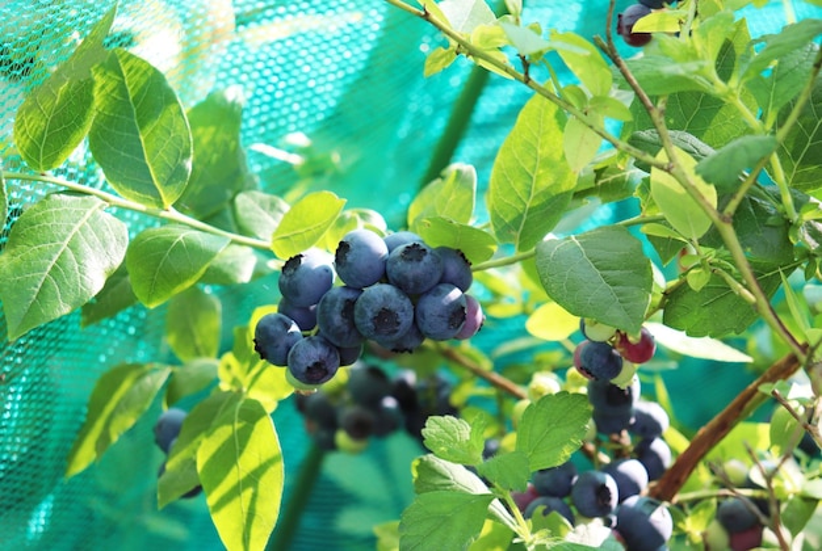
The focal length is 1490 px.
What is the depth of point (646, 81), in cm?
35.1
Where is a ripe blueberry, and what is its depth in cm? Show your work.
Position in the image: (384, 312)
Edge pixels: (355, 312), (412, 311)
Size in pixels = √((412 - 355)² + (312 - 311)²) = 57 px
Physical size ≈ 1.5 cm
Depth = focal length × physical size / size in pixels = 1490 × 1.5 / 57 = 39.2 cm
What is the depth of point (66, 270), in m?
0.399
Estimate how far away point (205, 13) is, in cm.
51.9
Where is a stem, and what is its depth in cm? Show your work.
Position in the image: (720, 428)
Edge pixels: (653, 496), (793, 354)
Size in pixels = √((793 - 653)² + (496 - 354)²) = 199 px
Physical size ≈ 6.1 cm
Depth = focal length × physical size / size in pixels = 1490 × 6.1 / 199 = 45.7 cm
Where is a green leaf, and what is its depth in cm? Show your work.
Position in the image: (139, 131)
Edge pixels: (116, 50), (162, 207)
Size in pixels = √((162 - 116)² + (207 - 50)²) = 164 px
Physical size ≈ 4.7 cm
Depth = focal length × physical size / size in pixels = 1490 × 4.7 / 164 = 42.7 cm
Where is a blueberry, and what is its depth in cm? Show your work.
Position in the image: (361, 259)
Edge pixels: (355, 286), (368, 230)
Size in pixels = √((368 - 355)² + (286 - 230)²) = 57 px
Physical size ≈ 1.5 cm
Depth = focal length × physical size / size in pixels = 1490 × 1.5 / 57 = 39.2 cm
